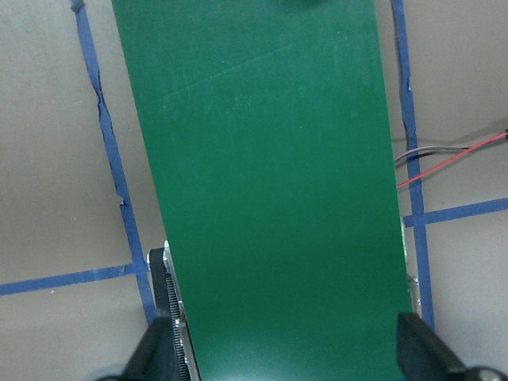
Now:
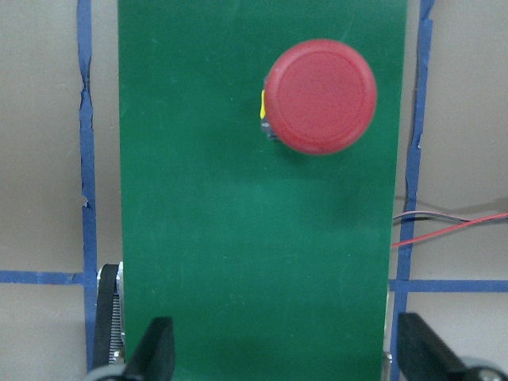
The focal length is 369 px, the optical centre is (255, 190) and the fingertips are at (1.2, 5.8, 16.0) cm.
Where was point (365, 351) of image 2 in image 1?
[391, 278]
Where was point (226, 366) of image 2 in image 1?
[270, 318]
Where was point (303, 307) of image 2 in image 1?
[329, 250]
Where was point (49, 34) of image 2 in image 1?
[59, 59]
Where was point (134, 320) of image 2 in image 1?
[187, 289]
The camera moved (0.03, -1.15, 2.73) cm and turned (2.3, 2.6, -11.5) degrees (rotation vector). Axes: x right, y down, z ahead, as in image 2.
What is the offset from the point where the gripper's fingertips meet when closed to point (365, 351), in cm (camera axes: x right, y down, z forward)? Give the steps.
Match in image 1: (391, 278)
Lens distortion: small
Without the rotation = (391, 278) rotated by (-2.3, -2.6, 11.5) degrees = (352, 316)
Shift in y = 316 - 351 = -35 px
Pixels from centre = 316 - 190 = 126 px
Depth = (focal length × move down - pixels from centre × move ahead) / shift = (369 × (-1.15) - 126 × 2.73) / (-35) = (-424.35 - 343.98) / (-35) = -768.33 / (-35) = 22.0 cm
Right of the camera = (x - centre x) × depth / focal length = (365 - 255) × 22.0 / 369 = 6.6 cm
Down from the camera = (y - centre y) × depth / focal length = (351 - 190) × 22.0 / 369 = 9.6 cm
Offset = (right, down, depth) - fingertips = (6.6, 9.6, 22.0) - (1.2, 5.8, 16.0) = (5.4, 3.8, 6.0) cm
If I closed now, would that point be between the fingertips? no
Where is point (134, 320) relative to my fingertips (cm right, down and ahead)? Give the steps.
Match in image 1: (187, 289)
Lens distortion: small
Without the rotation = (187, 289) rotated by (-2.3, -2.6, 11.5) degrees = (148, 288)
Shift in y = 288 - 320 = -32 px
Pixels from centre = 288 - 190 = 98 px
Depth = (focal length × move down - pixels from centre × move ahead) / shift = (369 × (-1.15) - 98 × 2.73) / (-32) = (-424.35 - 267.54) / (-32) = -691.89 / (-32) = 21.6 cm
Right of the camera = (x - centre x) × depth / focal length = (134 - 255) × 21.6 / 369 = -7.1 cm
Down from the camera = (y - centre y) × depth / focal length = (320 - 190) × 21.6 / 369 = 7.6 cm
Offset = (right, down, depth) - fingertips = (-7.1, 7.6, 21.6) - (1.2, 5.8, 16.0) = (-8.3, 1.8, 5.6) cm
If I closed now, would that point be between the fingertips? no
